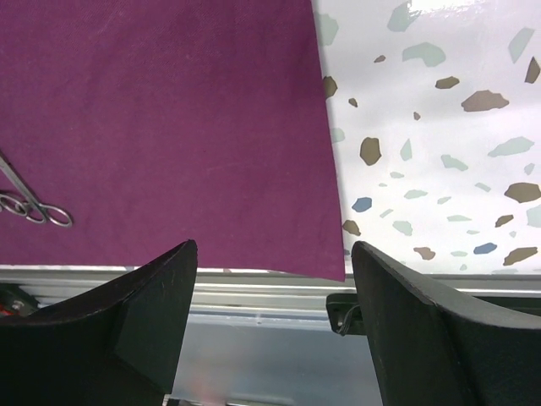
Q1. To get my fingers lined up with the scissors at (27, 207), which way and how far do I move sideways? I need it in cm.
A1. 22 cm to the left

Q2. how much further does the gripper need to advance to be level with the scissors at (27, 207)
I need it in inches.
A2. approximately 4 in

